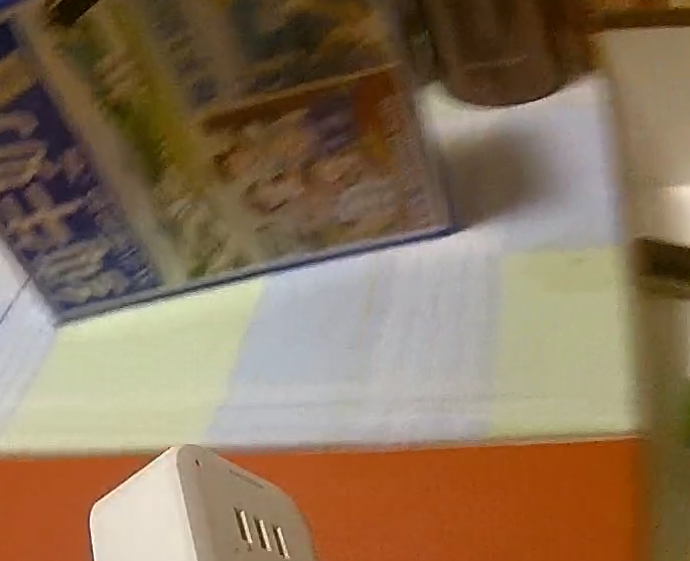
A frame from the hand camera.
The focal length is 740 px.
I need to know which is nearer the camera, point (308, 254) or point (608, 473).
Point (608, 473).
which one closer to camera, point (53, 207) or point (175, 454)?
Point (175, 454).
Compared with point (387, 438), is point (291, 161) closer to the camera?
Nope.
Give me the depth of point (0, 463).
Roughly 41.1 centimetres.
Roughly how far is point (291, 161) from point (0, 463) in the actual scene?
Roughly 24.9 centimetres.
